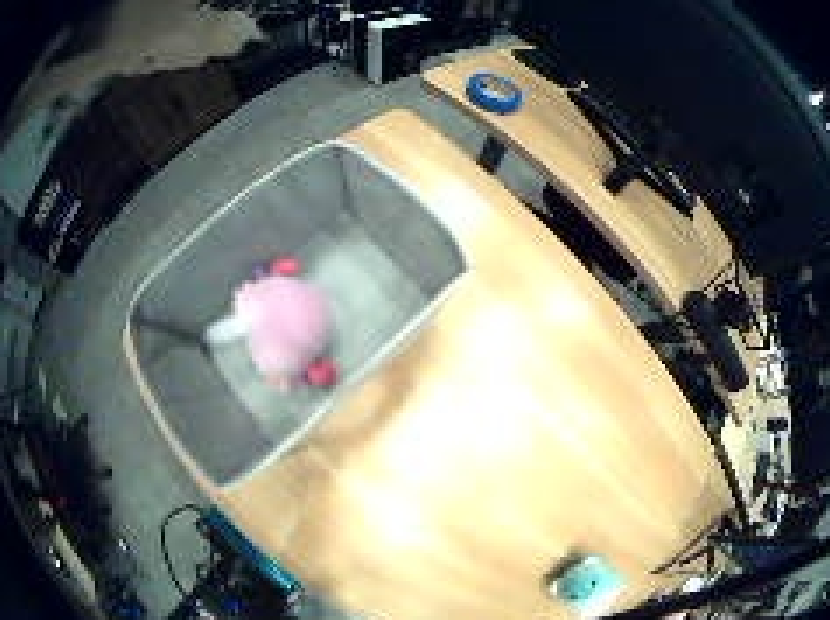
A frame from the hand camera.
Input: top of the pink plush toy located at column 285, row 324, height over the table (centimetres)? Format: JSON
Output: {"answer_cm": 9.9}
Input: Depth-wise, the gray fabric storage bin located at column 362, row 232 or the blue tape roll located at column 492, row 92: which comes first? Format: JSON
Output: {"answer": "gray fabric storage bin"}
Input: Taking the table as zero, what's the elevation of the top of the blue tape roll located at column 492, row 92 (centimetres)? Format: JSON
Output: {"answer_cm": 9.5}
